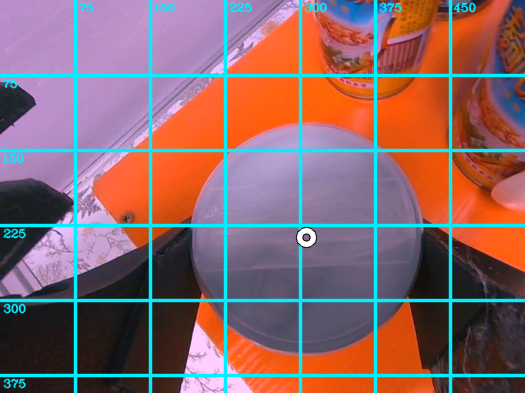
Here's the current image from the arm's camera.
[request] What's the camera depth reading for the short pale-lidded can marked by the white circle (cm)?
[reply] 11.1 cm
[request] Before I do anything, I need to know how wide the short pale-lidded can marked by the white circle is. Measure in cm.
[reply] 7.0 cm
